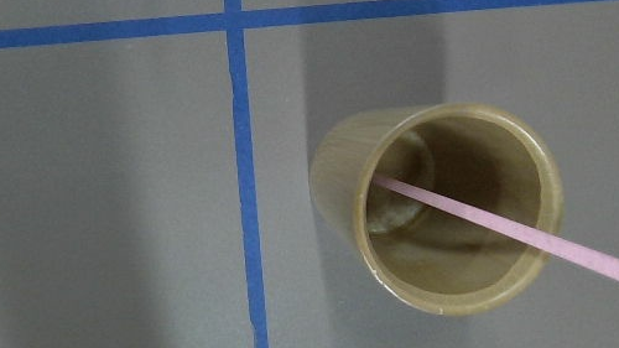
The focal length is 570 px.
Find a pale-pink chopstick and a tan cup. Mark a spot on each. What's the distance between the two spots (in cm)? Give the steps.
Pale-pink chopstick: at (529, 235), depth ≈ 21.8 cm
Tan cup: at (346, 171), depth ≈ 23.8 cm
Gap in the image plane ≈ 7.1 cm
Depth gap = 23.8 − 21.8 = 2.0 cm
Total distance = √(gap in the image plane² + depth gap²) = √(7.1² + 2.0²) = 7.4 cm
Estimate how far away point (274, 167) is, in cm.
33.9
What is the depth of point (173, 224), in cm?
34.0
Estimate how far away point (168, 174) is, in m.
0.337
